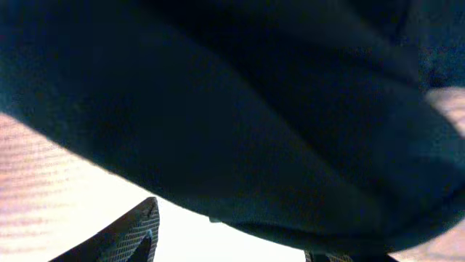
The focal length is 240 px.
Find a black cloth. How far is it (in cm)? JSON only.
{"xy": [243, 102], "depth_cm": 8.2}
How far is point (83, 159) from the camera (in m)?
0.091
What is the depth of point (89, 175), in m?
0.102
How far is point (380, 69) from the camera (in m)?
0.081
